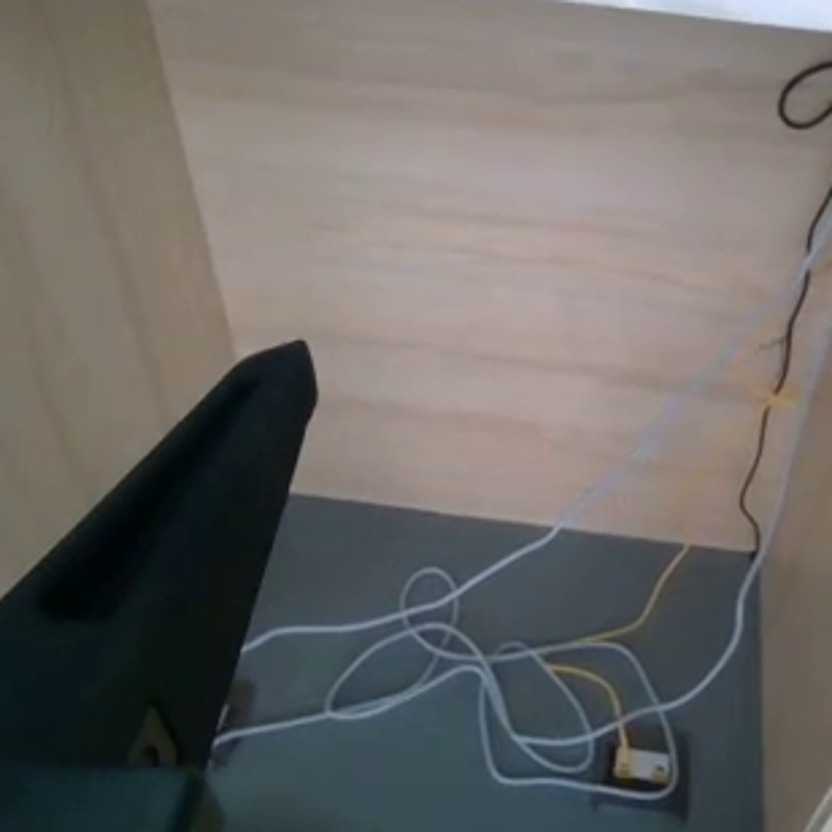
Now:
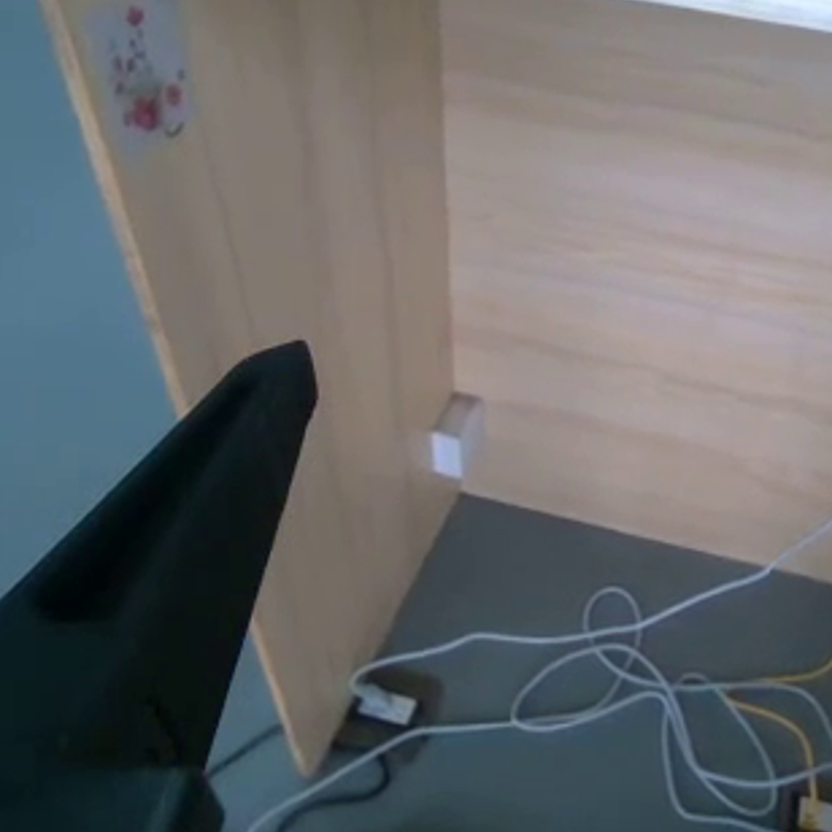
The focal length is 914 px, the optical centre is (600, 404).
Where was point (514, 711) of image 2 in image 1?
[328, 702]
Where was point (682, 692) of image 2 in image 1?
[498, 663]
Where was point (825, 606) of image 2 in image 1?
[630, 561]
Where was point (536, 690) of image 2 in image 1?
[351, 678]
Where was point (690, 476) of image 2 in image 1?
[493, 450]
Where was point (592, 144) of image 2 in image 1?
[327, 125]
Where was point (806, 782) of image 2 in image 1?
[616, 731]
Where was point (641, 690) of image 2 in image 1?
[457, 665]
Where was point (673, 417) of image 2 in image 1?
[464, 392]
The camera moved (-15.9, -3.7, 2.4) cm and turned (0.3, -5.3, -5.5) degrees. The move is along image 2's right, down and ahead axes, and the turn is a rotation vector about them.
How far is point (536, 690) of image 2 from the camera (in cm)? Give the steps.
In image 1: (351, 678)
Lens distortion: small
Corrected for the turn = (351, 678) rotated by (-0.3, 5.3, 5.5) degrees = (415, 657)
Disparity in x = 415 - 536 = -121 px
Pixels from centre = 415 - 600 = -185 px
Depth = (focal length × move right - pixels from centre × move ahead) / disparity = (914 × (-15.9) - (-185) × 2.4) / (-121) = (-14532.6 - (-444)) / (-121) = -14088.6 / (-121) = 116.4 cm
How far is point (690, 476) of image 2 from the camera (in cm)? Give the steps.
In image 1: (493, 450)
Lens distortion: small
Corrected for the turn = (493, 450) rotated by (-0.3, 5.3, 5.5) degrees = (574, 448)
Disparity in x = 574 - 690 = -116 px
Pixels from centre = 574 - 600 = -26 px
Depth = (focal length × move right - pixels from centre × move ahead) / disparity = (914 × (-15.9) - (-26) × 2.4) / (-116) = (-14532.6 - (-62.4)) / (-116) = -14470.2 / (-116) = 124.7 cm
